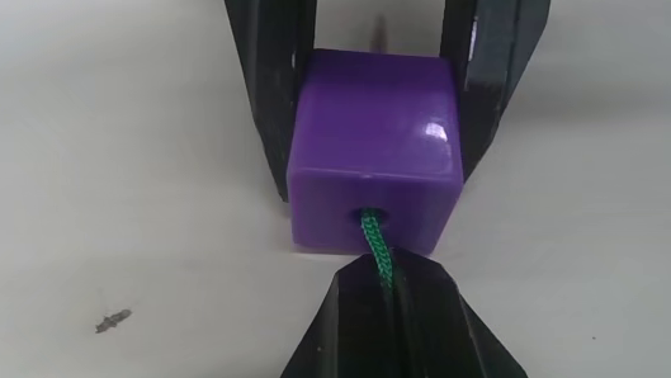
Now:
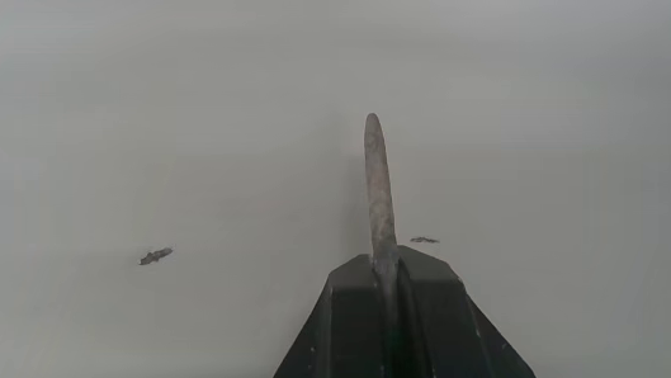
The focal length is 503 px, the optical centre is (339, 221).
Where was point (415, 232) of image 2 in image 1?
hidden
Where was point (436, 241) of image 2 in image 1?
hidden
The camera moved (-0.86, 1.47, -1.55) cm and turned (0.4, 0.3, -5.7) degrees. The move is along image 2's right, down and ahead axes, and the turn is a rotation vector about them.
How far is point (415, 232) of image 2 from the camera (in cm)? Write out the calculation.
In image 1: hidden, so can't triangulate
Depth by eye ≈ 12.0 cm
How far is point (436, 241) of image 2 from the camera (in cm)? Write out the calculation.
In image 1: hidden, so can't triangulate
Depth by eye ≈ 11.9 cm
